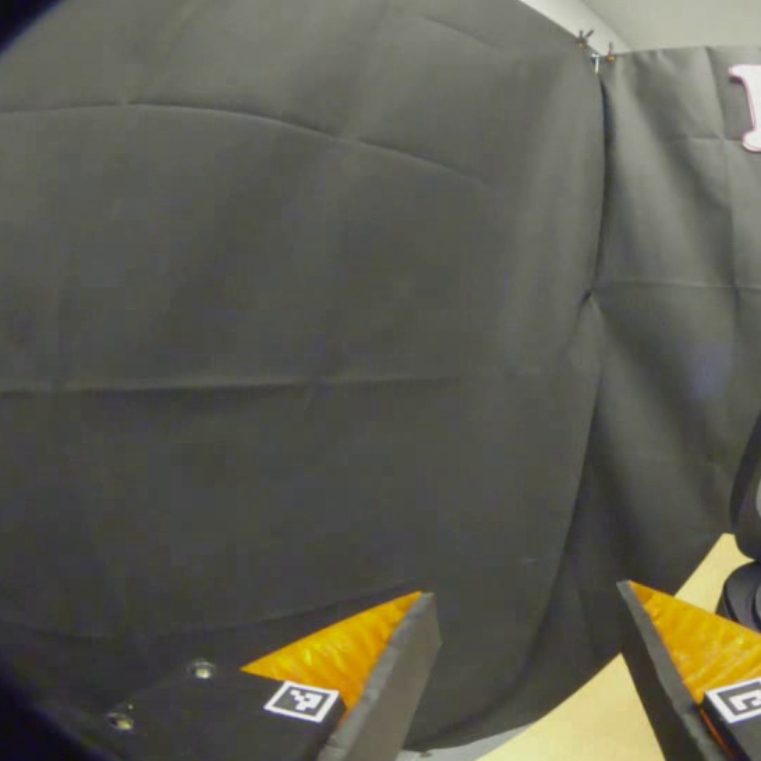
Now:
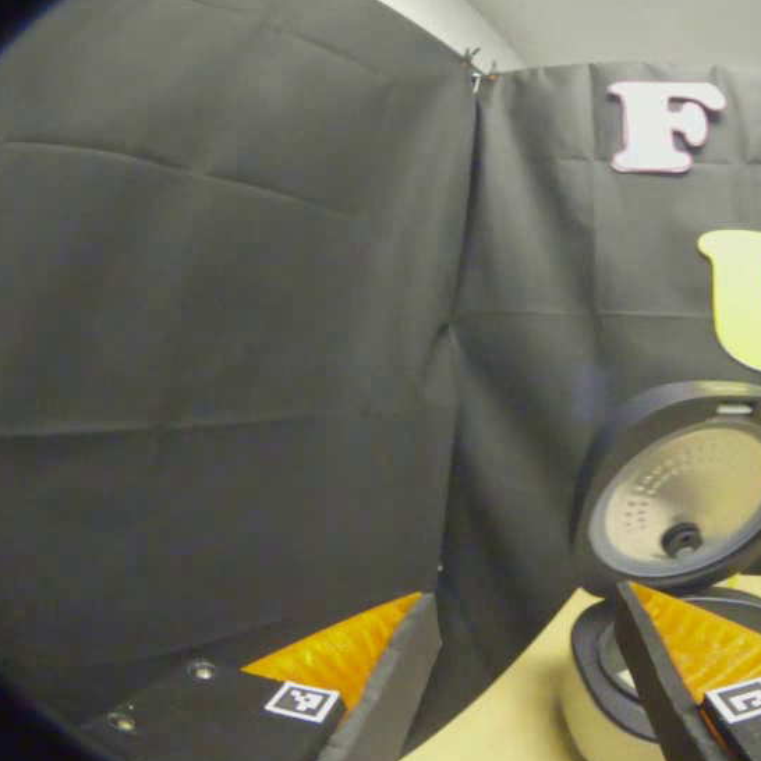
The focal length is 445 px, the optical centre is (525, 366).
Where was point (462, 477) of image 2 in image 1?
[596, 445]
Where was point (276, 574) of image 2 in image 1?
[412, 533]
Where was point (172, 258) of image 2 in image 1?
[327, 218]
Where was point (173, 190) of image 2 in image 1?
[323, 153]
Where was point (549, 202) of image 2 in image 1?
[685, 178]
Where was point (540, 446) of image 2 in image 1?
[677, 417]
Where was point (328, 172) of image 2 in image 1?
[474, 142]
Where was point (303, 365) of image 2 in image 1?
[457, 327]
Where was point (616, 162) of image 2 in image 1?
[747, 141]
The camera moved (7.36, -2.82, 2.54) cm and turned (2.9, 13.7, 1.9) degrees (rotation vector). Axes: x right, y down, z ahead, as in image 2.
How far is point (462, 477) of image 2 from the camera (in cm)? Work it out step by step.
Same point in image 1: (596, 445)
Lens distortion: too large to triangulate
Depth by eye ≈ 95.4 cm
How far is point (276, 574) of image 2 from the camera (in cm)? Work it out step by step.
Same point in image 1: (412, 533)
Lens distortion: too large to triangulate
Depth by eye ≈ 54.9 cm
